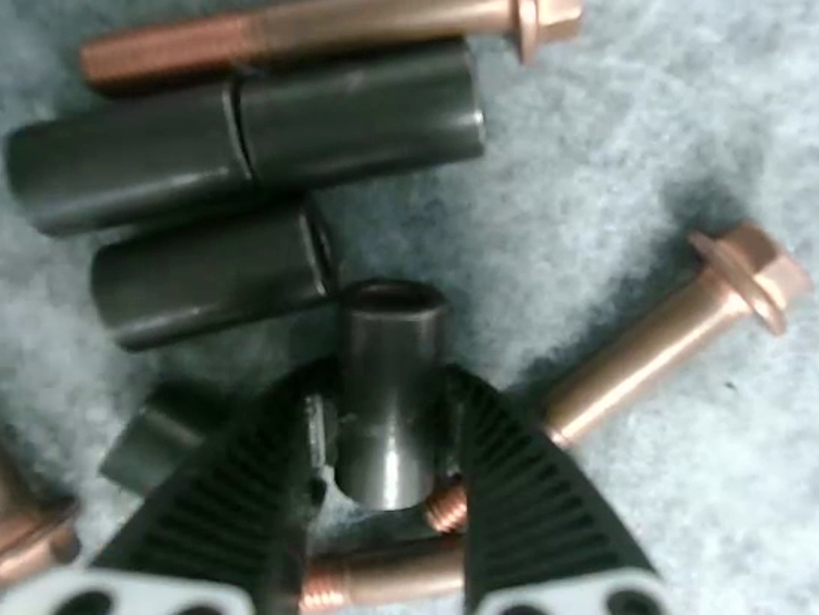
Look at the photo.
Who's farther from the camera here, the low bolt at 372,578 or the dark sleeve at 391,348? the low bolt
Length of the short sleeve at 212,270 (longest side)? 0.034 meters
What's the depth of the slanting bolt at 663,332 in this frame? 0.105 meters
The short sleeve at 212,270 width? 0.016 meters
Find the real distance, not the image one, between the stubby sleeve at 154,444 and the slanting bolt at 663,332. 0.083 meters
